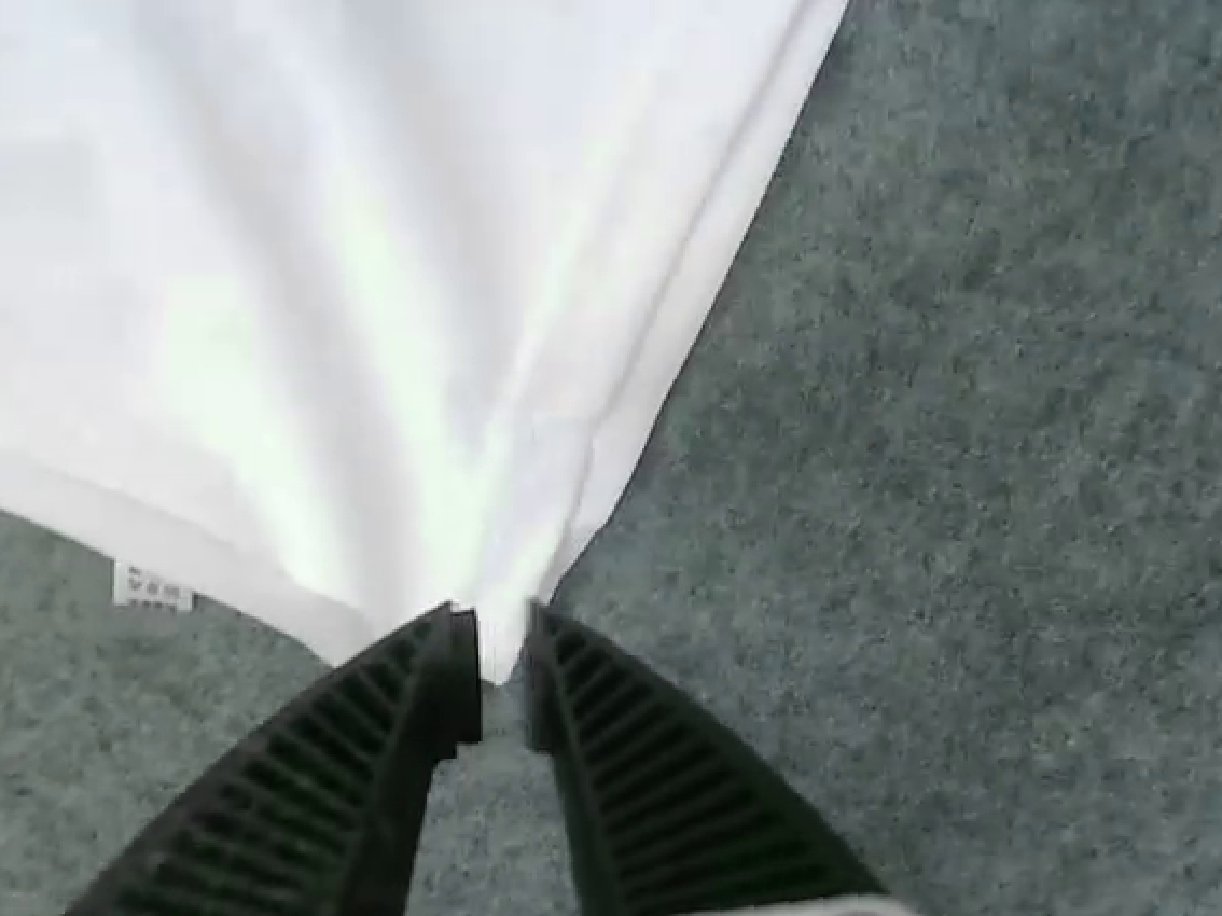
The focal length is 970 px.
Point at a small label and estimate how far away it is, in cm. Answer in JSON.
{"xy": [149, 585], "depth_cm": 16.7}
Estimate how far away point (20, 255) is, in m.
0.155
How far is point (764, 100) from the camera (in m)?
0.167
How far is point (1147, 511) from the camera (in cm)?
19.2
